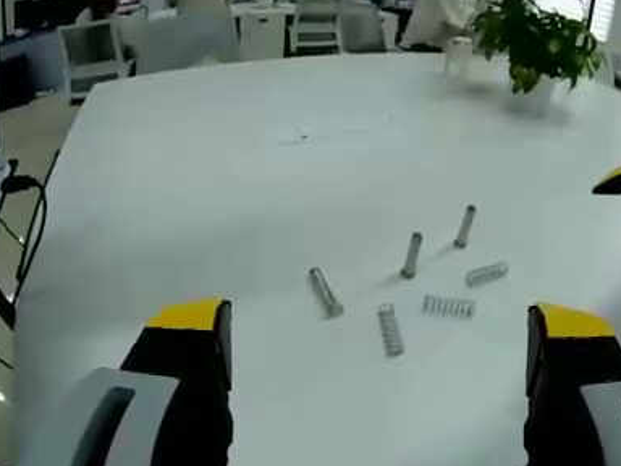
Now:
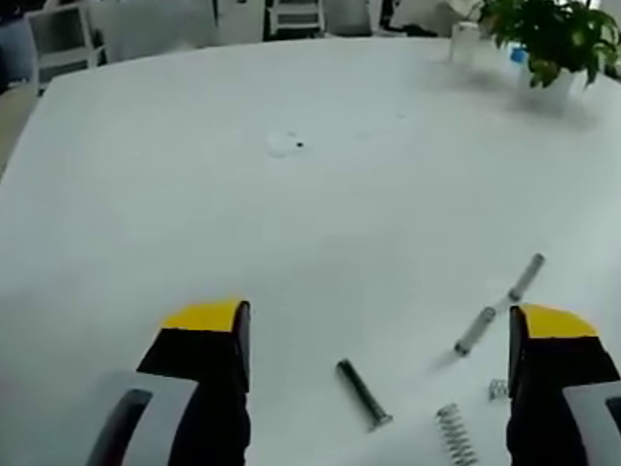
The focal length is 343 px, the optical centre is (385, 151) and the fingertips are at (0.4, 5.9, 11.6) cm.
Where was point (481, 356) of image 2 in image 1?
[421, 280]
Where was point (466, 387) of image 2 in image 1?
[405, 299]
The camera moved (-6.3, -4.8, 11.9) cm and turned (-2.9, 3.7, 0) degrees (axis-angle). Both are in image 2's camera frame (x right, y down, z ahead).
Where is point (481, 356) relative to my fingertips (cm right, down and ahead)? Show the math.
In image 1: (421, 280)
Lens distortion: too large to triangulate
Estimated depth ≈ 24.1 cm
Right of the camera ≈ 7.9 cm
Down from the camera ≈ 17.1 cm
From the fingertips = (right, down, depth) - fingertips = (7.9, 17.1, 24.1) - (0.4, 5.9, 11.6) = (7.5, 11.2, 12.5) cm
Between the fingers? no
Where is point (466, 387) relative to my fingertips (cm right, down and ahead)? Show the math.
In image 1: (405, 299)
Lens distortion: too large to triangulate
Estimated depth ≈ 21.6 cm
Right of the camera ≈ 6.3 cm
Down from the camera ≈ 18.4 cm
From the fingertips = (right, down, depth) - fingertips = (6.3, 18.4, 21.6) - (0.4, 5.9, 11.6) = (5.9, 12.5, 10.0) cm
Between the fingers? no
